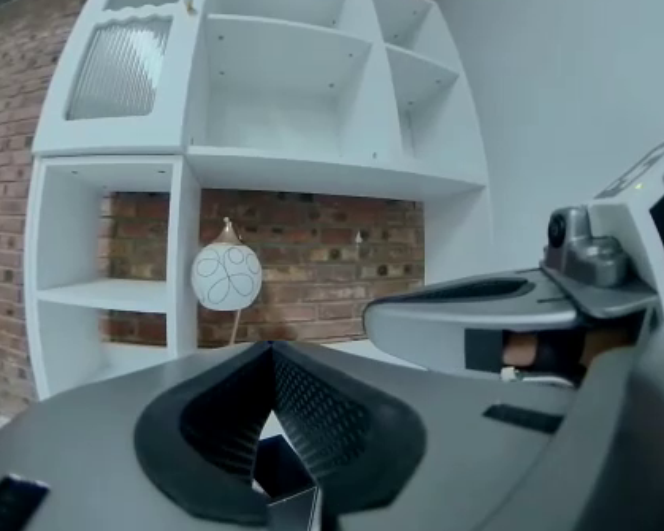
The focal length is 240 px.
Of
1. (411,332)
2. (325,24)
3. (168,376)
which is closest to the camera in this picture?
(168,376)

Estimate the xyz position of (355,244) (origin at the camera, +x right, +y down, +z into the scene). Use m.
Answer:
(0.076, -0.064, 0.772)

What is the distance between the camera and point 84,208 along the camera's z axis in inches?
13.06

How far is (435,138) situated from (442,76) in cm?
18.3

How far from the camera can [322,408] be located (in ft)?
0.256

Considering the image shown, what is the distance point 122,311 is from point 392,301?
2.377 feet

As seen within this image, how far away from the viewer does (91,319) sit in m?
0.389

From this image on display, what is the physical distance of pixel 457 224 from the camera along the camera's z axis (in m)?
0.671

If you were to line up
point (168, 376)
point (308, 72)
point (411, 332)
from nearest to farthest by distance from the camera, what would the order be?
point (168, 376) < point (411, 332) < point (308, 72)

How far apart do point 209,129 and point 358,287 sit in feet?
2.133

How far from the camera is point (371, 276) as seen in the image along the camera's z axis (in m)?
0.803

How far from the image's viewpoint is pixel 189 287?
419mm

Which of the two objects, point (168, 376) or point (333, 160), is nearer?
point (168, 376)

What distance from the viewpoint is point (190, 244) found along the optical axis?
42.7cm

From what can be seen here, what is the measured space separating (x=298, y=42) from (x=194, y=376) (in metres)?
0.630

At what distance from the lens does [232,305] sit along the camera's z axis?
1.246 ft

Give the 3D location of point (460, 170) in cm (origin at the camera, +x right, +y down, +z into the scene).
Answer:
(36.2, -24.3, 61.7)

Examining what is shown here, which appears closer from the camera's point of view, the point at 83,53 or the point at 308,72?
the point at 83,53

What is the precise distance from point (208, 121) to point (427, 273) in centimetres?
80.5

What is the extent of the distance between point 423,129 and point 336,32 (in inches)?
16.74

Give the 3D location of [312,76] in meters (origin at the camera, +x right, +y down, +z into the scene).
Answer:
(-0.026, -0.507, 0.531)

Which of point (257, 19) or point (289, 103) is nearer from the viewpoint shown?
point (257, 19)

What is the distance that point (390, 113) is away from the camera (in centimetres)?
45.2
